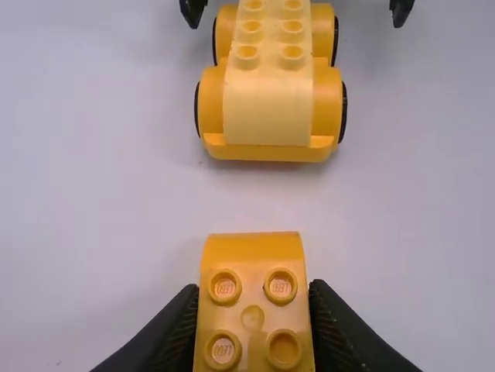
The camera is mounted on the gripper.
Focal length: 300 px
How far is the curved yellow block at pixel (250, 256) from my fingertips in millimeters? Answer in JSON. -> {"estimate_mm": 14}
